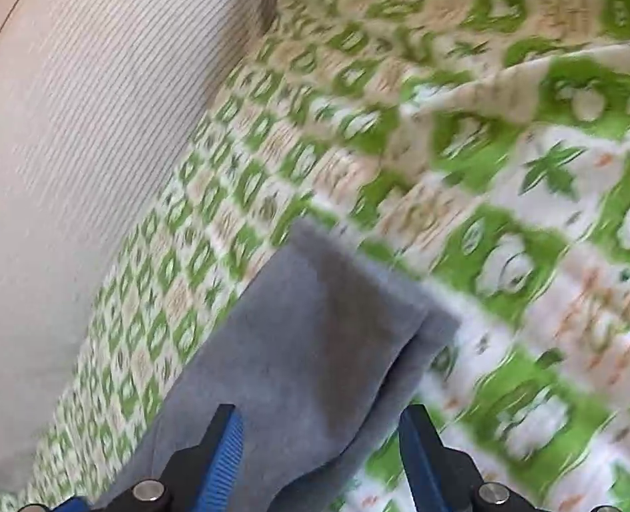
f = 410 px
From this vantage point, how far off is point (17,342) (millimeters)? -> 569 millimeters.
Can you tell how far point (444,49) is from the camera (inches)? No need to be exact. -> The depth is 9 inches.
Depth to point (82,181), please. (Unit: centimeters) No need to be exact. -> Looks like 55 centimeters.
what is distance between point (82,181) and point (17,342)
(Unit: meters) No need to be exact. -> The distance is about 0.31 meters.
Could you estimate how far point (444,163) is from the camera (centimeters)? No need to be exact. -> Close to 19 centimeters.
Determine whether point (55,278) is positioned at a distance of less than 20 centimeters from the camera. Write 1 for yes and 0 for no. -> 0
